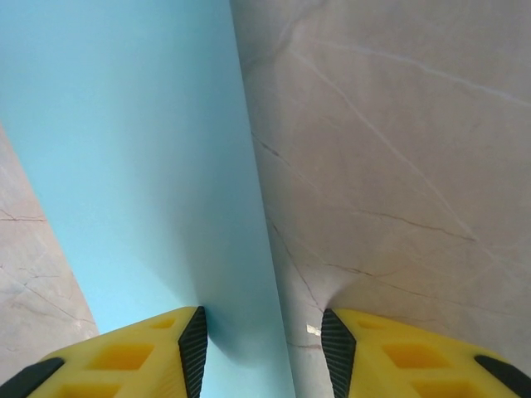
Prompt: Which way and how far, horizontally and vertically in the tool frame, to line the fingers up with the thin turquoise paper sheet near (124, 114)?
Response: 38 millimetres to the left, then 55 millimetres up

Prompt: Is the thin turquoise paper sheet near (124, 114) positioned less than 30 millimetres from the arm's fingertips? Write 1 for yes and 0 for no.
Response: 0

